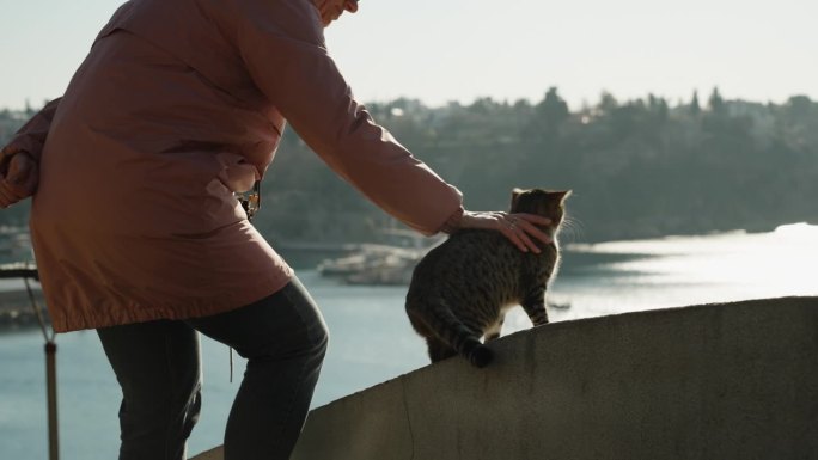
[request] At what distance from the camera does the tabby cat @ (483,282) appear, in cm? Reply in plain English.
[reply] Maybe 339cm.
